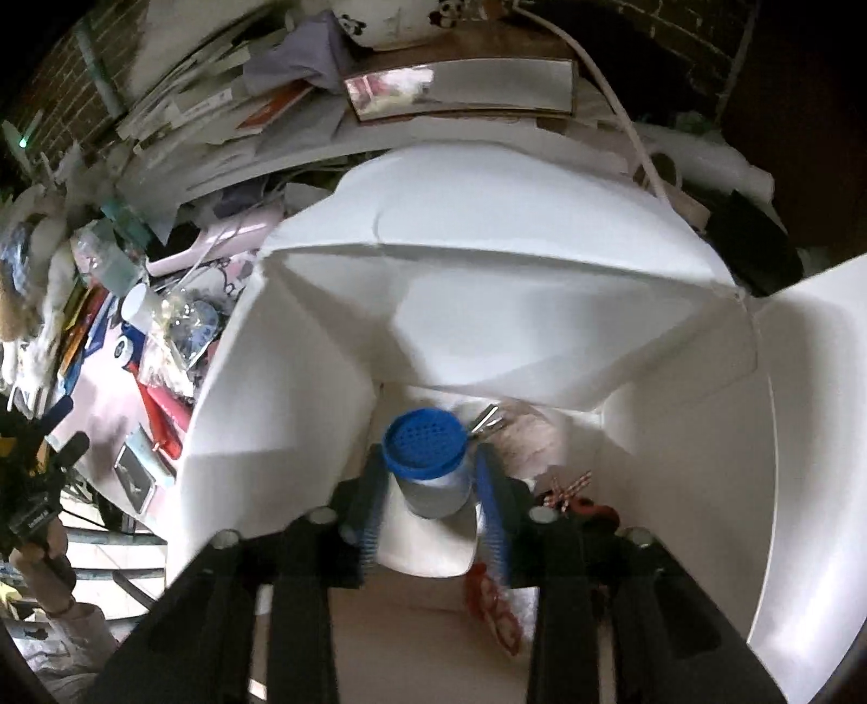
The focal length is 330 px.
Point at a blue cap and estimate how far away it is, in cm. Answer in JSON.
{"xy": [426, 441], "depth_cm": 11.1}
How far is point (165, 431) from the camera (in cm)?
20.1
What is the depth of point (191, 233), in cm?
25.1
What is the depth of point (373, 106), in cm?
18.3
